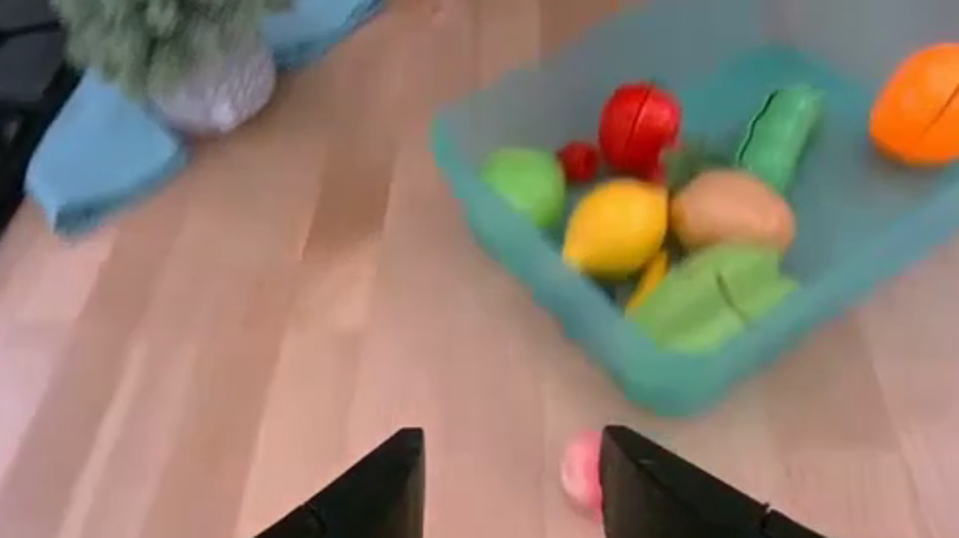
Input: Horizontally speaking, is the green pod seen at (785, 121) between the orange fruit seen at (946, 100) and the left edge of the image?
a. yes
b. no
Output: a
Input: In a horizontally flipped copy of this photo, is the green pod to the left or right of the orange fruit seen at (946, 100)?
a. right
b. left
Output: a
